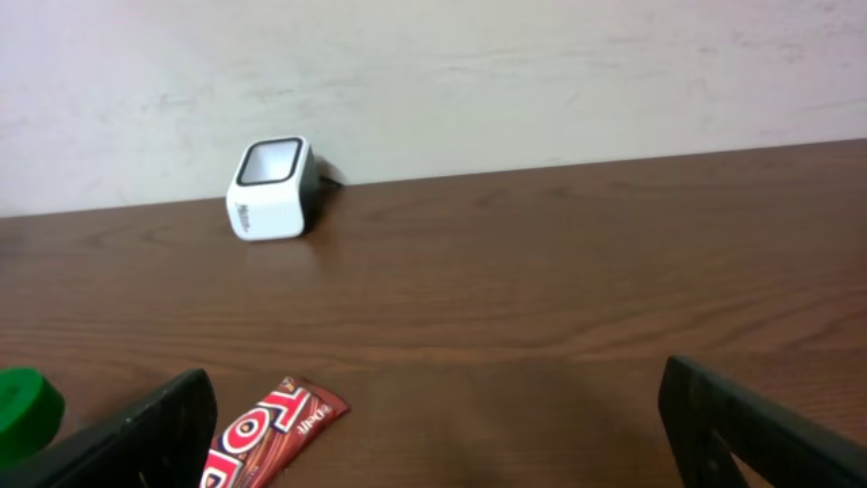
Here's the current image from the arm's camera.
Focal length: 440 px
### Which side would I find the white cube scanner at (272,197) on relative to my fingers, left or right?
left

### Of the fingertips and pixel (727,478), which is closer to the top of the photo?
the fingertips

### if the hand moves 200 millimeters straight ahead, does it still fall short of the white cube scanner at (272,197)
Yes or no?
yes

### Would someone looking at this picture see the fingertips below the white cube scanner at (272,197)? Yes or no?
yes

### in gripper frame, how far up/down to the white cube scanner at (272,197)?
down: 81 millimeters

